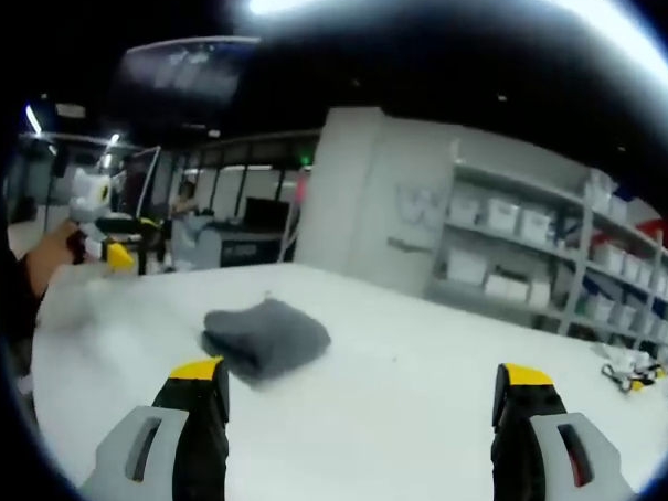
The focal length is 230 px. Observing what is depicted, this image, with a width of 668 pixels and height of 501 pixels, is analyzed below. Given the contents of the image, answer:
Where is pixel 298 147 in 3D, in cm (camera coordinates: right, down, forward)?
(-62.8, -176.4, 371.3)

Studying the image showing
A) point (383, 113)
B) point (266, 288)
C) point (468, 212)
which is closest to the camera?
point (266, 288)

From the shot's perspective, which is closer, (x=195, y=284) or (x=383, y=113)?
(x=195, y=284)

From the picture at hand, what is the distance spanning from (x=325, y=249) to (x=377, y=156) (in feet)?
4.360

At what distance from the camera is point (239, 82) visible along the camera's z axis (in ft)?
1.622

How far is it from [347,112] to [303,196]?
4.182 ft

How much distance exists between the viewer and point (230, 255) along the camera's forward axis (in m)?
2.204

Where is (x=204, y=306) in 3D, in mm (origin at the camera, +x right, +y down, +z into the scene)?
(-315, 131, 494)

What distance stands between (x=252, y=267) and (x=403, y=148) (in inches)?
94.92

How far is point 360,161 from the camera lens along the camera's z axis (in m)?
2.619

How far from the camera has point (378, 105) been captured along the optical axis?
2508 millimetres

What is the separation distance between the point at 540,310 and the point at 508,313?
1.877 ft

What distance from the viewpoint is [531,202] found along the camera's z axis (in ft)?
6.197

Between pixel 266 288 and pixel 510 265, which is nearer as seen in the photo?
pixel 266 288

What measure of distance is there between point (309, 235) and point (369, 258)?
0.777 meters

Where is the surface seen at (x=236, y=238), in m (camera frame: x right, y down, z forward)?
(-0.992, -0.122, 2.245)

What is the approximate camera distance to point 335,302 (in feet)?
2.424

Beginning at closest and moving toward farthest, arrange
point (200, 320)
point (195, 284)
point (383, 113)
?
point (200, 320), point (195, 284), point (383, 113)

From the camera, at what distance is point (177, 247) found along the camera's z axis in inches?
87.70

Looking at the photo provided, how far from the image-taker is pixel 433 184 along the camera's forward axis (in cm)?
245.4

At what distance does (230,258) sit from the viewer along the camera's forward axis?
7.245 ft

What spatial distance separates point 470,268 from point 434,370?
1903 mm
